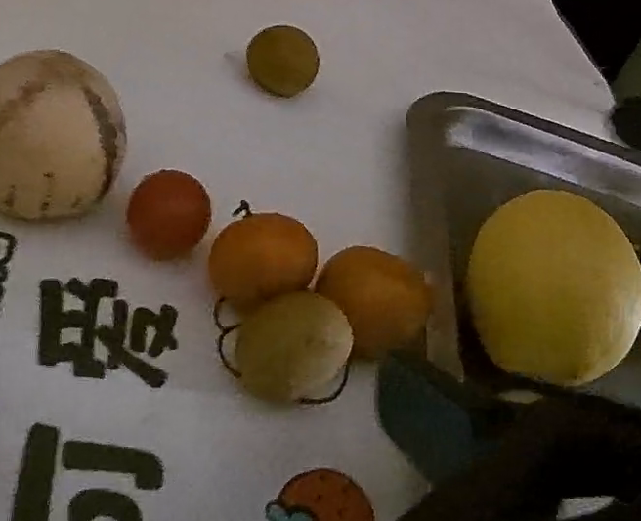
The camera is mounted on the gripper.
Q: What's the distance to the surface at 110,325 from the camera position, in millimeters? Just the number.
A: 183
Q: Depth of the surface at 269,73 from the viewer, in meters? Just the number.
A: 0.273
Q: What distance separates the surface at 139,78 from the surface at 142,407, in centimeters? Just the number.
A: 13.6
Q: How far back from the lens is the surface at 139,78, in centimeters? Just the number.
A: 25.6
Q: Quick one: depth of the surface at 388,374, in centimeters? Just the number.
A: 14.9
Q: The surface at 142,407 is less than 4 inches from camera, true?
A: no
